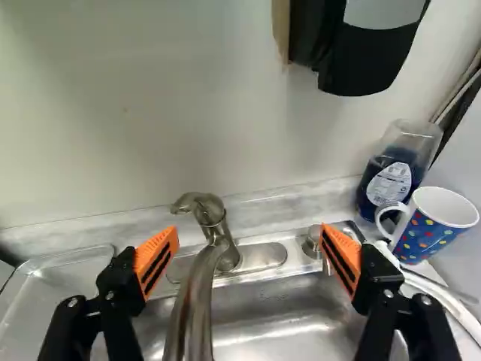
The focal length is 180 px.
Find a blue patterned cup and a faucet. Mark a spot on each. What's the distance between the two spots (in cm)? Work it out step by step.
Blue patterned cup: at (438, 214), depth: about 27.6 cm
Faucet: at (189, 335), depth: about 13.9 cm
Offset across the image: about 35.4 cm
Depth offset = 27.6 - 13.9 = 13.7 cm
Distance = sqrt(offset across the image^2 + depth offset^2) = sqrt(35.4^2 + 13.7^2) = 38.0 cm
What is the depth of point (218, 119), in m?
0.293
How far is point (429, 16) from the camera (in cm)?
22.6
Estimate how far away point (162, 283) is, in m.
0.369
